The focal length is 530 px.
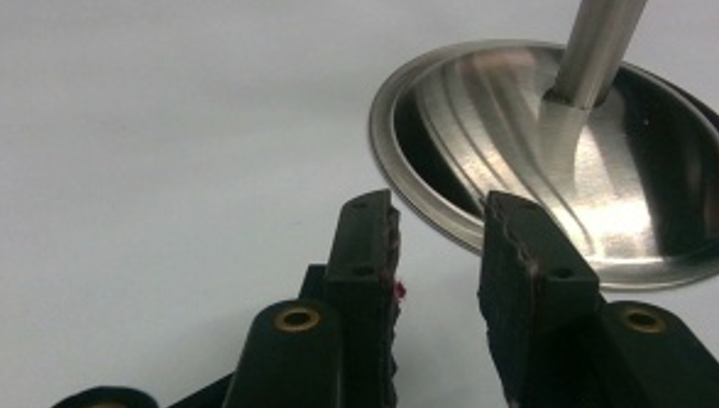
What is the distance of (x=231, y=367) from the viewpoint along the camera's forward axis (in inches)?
5.11

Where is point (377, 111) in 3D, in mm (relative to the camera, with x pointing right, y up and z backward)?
(7, 35, -204)

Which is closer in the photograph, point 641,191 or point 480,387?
point 480,387

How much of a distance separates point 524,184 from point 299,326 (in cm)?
12.1

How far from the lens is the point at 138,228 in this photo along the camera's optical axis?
161mm

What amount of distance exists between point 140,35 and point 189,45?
2.5 cm

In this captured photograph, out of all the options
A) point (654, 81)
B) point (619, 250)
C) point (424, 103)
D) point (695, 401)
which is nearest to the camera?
point (695, 401)

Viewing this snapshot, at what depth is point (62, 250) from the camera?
0.15 m

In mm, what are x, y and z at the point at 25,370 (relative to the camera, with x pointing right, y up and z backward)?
(-79, -39, -128)

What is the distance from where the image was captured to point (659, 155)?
0.18 m

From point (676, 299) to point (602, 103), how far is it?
7.5cm

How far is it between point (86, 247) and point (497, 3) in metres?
0.24

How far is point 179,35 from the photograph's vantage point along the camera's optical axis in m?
0.25

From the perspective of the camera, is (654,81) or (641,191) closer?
(641,191)

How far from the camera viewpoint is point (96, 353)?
0.13 metres

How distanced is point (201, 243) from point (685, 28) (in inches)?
10.94

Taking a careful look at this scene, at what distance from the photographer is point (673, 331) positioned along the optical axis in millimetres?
67

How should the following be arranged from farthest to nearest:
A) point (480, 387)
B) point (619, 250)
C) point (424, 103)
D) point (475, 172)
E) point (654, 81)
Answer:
1. point (654, 81)
2. point (424, 103)
3. point (475, 172)
4. point (619, 250)
5. point (480, 387)

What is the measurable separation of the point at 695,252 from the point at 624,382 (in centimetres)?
12.1

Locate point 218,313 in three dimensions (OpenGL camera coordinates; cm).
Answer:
(-3.7, -2.9, -14.1)

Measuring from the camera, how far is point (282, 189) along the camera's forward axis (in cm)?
17.6

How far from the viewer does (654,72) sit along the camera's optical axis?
0.803ft

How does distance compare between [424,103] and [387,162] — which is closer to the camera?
[387,162]
